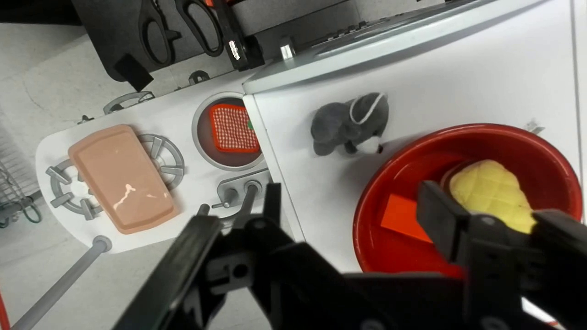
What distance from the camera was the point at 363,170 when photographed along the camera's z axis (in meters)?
0.294

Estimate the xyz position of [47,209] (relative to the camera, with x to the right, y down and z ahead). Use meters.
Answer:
(-0.953, 0.175, 1.311)

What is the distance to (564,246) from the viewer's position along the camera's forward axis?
0.348 ft

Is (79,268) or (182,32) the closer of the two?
(182,32)

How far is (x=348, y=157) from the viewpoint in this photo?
11.40 inches

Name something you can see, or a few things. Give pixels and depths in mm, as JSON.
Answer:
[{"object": "red bowl", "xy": [463, 131], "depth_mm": 223}]

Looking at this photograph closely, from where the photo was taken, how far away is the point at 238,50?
1.119 ft

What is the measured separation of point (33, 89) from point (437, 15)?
133.1 centimetres

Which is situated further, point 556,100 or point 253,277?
point 556,100

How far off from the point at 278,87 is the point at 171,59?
182 millimetres

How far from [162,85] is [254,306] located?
3.331 feet

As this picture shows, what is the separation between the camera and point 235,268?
0.354ft

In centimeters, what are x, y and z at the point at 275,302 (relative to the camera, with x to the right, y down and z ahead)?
(-0.5, 3.9, 9.4)

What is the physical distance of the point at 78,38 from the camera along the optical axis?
1056 mm

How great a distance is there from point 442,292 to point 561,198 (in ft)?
0.614

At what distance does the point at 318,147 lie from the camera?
0.917 feet

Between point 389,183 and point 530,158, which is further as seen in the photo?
point 389,183

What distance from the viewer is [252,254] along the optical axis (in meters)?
0.106
